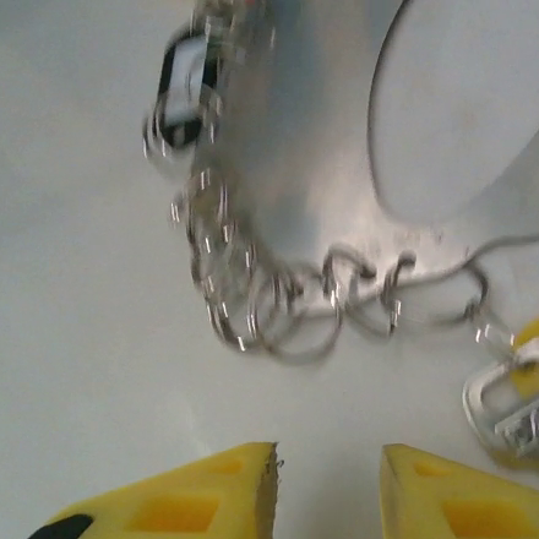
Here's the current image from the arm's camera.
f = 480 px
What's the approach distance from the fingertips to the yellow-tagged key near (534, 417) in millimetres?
~6 mm.
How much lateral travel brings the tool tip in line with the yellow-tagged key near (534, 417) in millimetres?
41 mm to the right.
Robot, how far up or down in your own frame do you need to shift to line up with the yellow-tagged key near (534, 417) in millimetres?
7 mm up.
